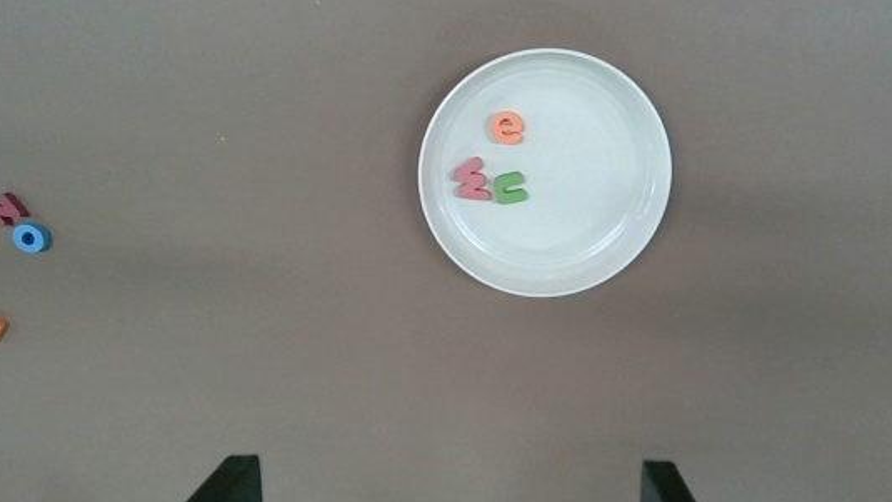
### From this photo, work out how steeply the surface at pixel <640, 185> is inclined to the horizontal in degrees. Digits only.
28

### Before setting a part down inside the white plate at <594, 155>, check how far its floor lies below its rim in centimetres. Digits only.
2

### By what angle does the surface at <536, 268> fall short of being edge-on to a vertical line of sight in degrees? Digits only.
66

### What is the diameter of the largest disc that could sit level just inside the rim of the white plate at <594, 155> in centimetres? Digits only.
19

